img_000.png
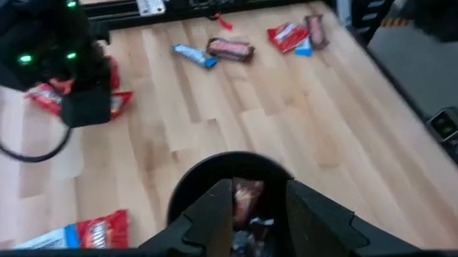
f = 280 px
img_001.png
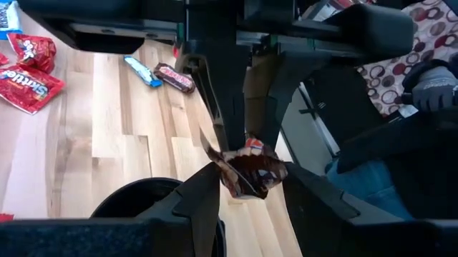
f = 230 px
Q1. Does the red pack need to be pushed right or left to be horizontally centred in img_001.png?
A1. right

